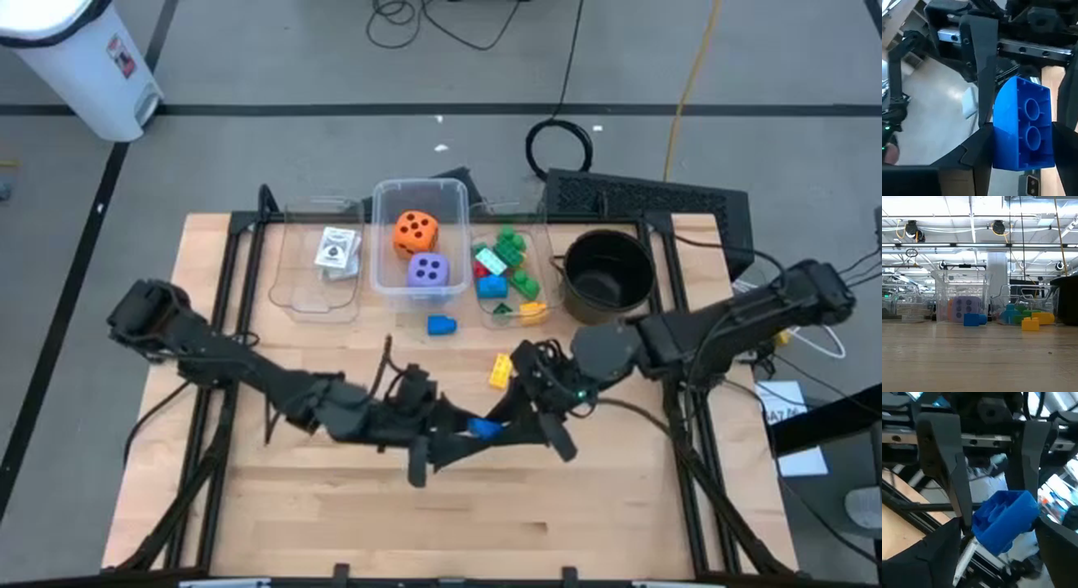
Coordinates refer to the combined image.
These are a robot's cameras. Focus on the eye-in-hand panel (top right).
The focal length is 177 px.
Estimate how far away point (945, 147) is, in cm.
260.9
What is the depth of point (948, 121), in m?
3.053
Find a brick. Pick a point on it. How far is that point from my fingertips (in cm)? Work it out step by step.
Where the fingertips would meet: at (1021, 129), depth ≈ 10.9 cm
Brick: at (1023, 126), depth ≈ 9.5 cm
Forward = object depth - fingertip depth = 9.5 - 10.9 = -1.4 cm
Right of the fingertips ≈ 0.0 cm
Down from the fingertips ≈ -0.4 cm
Total distance = sqrt(forward^2 + right^2 + down^2) = sqrt((-1.4)^2 + 0.0^2 + (-0.4)^2) = 1.5 cm
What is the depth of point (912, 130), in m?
3.978
